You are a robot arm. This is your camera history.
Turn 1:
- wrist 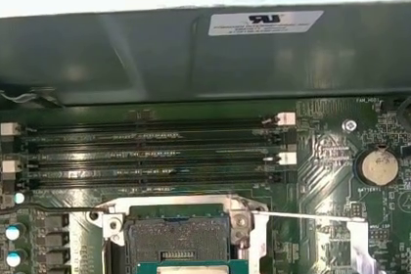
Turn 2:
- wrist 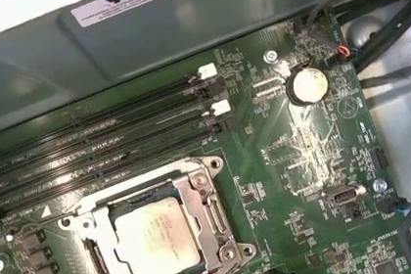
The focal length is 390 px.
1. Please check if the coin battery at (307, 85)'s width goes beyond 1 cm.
Yep.
